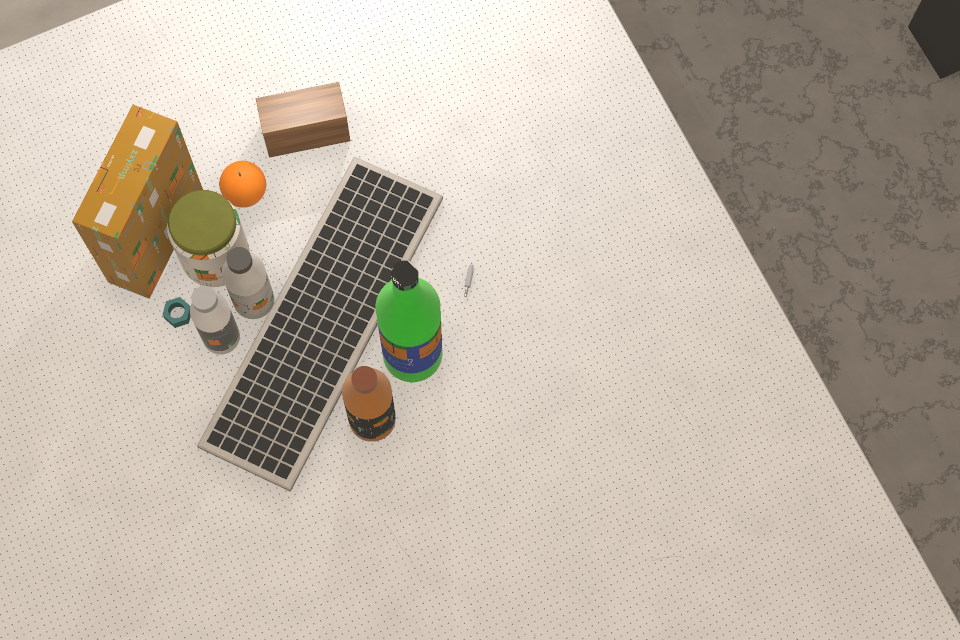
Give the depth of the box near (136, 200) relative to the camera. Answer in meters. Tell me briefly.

Roughly 1.97 m from the viewpoint.

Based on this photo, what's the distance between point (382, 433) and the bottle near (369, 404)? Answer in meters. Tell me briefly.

Around 0.12 m, point to point.

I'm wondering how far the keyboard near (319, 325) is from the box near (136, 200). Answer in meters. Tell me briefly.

Somewhere around 0.30 m.

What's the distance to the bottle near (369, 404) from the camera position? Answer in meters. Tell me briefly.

I'd say 1.97 m.

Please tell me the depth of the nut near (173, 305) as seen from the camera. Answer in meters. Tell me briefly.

It's about 2.15 m away.

